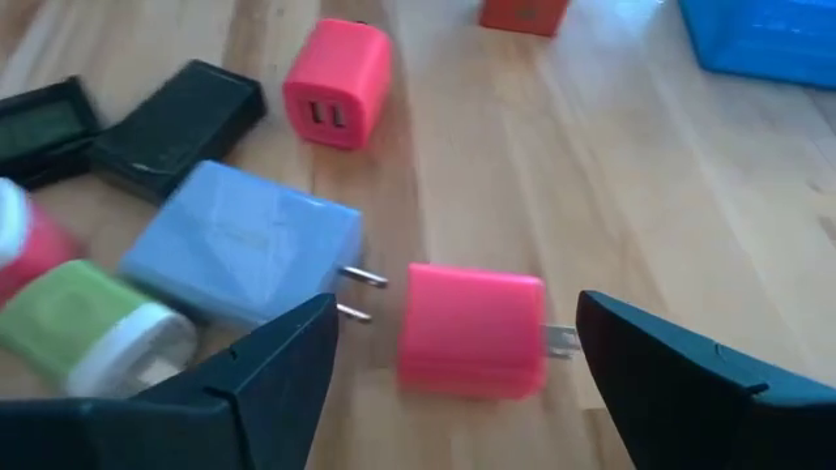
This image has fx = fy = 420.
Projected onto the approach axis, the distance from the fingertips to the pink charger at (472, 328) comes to 0.6 cm.
